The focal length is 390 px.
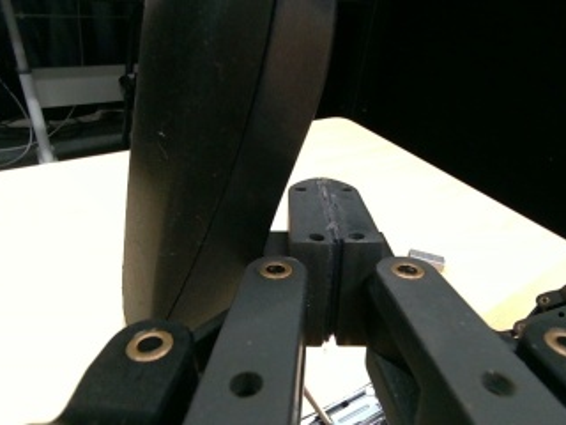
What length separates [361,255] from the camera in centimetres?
8.2

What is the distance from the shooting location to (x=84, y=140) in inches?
70.07

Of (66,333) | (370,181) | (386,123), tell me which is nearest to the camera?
(66,333)

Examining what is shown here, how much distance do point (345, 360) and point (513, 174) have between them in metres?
0.914

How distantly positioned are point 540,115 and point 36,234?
3.389 ft

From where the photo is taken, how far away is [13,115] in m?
1.724

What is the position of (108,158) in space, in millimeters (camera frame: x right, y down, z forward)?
(-216, -67, 482)

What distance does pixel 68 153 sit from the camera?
167.6cm

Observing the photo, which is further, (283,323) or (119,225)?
(119,225)

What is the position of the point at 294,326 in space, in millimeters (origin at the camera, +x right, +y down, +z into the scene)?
(2, 18, 61)

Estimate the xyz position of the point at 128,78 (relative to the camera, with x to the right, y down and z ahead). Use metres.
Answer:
(-0.453, -0.392, 1.135)

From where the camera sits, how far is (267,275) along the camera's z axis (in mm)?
75

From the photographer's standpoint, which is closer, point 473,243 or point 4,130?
point 473,243

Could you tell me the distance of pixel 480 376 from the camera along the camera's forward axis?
4.9 cm

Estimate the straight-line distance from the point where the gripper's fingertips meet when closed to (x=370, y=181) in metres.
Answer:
0.412

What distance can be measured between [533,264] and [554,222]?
2.138 ft

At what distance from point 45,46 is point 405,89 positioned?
1573mm

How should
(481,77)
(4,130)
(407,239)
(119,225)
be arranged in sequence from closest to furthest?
(119,225) → (407,239) → (481,77) → (4,130)

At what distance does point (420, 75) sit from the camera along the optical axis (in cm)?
117.7

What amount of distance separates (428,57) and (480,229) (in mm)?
879

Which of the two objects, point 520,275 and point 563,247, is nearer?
point 520,275

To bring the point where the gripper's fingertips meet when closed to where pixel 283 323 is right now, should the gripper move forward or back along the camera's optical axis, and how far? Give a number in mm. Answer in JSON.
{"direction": "back", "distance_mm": 50}

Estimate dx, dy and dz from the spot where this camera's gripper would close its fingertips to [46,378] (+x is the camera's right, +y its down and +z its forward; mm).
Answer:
(-164, 104, 137)

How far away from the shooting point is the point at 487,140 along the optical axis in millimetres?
1023

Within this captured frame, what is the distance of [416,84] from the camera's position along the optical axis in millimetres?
1196

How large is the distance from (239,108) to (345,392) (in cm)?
24.0

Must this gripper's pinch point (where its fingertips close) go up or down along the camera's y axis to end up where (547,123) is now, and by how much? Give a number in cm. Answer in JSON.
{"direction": "up", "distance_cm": 21.4}
